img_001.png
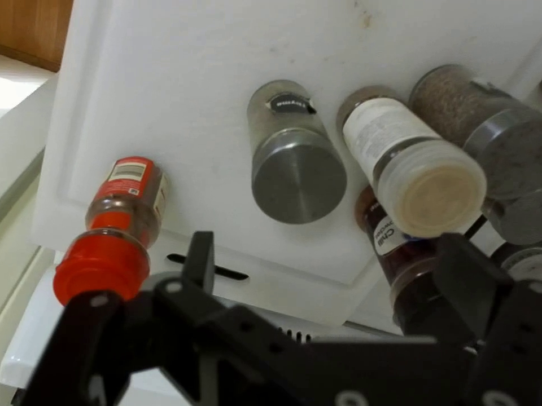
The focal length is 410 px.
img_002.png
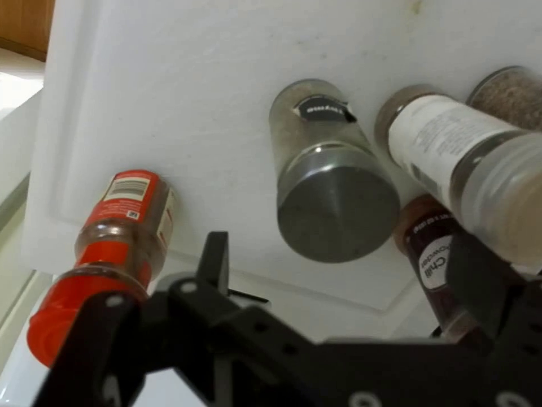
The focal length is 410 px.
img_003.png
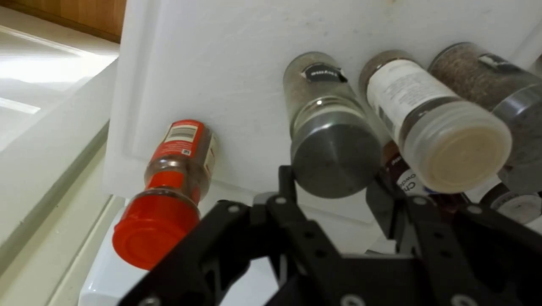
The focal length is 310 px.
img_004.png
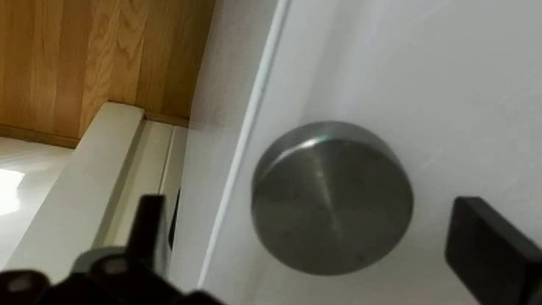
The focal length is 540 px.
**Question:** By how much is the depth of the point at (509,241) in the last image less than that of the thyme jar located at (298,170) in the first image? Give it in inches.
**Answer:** 2.1 in

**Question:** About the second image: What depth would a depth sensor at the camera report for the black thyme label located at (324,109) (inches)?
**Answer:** About 7.2 in

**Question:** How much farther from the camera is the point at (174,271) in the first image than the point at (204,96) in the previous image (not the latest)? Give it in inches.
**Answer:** 4.1 in

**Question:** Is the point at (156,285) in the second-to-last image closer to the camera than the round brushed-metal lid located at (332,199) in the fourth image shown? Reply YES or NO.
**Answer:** YES

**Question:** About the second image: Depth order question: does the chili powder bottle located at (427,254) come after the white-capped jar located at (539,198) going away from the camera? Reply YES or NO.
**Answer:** YES

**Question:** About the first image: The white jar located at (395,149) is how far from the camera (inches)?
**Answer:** About 7.8 in

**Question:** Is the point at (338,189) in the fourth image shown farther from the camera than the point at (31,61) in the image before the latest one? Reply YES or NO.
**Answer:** NO

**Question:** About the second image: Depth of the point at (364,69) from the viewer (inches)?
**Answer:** About 8.6 in

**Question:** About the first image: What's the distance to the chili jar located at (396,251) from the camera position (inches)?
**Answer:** About 10.2 in

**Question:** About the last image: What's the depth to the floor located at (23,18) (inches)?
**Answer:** About 41.3 in

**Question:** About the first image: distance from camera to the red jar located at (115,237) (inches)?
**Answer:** About 8.1 in

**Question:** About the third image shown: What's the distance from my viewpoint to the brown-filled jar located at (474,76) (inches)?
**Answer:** About 7.5 in

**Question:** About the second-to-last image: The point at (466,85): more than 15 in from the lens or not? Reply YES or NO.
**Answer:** NO

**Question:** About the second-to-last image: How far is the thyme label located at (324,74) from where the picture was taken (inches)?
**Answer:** About 7.4 in

